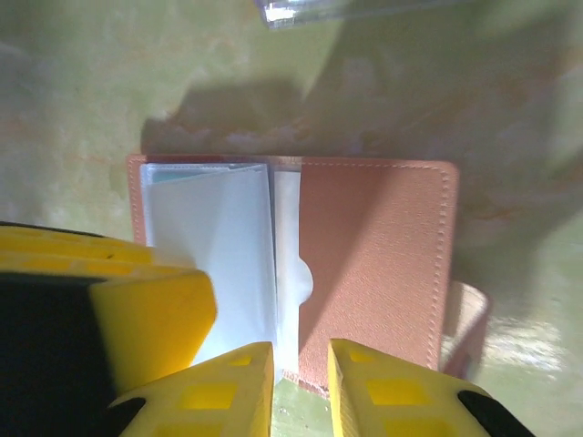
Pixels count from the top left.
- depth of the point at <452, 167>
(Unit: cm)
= 12.2
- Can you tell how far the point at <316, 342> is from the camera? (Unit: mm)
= 150
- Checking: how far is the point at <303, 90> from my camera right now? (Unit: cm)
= 14.6
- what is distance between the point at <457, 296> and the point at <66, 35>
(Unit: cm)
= 23.8
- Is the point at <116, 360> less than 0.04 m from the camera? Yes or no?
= no
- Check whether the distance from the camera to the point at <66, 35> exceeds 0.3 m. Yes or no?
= no
